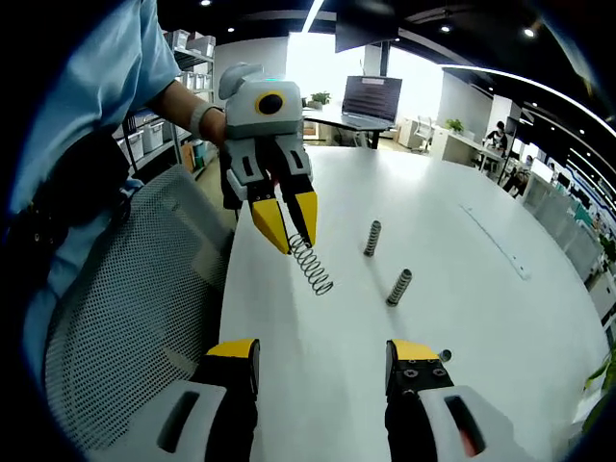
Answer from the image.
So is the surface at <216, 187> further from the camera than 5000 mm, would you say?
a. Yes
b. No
b
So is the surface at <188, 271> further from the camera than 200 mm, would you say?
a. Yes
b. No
a
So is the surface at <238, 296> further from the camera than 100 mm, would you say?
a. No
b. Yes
b
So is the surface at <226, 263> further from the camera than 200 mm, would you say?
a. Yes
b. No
a
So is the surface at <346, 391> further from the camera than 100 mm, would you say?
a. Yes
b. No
a
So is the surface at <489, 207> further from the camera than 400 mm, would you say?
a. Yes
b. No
a
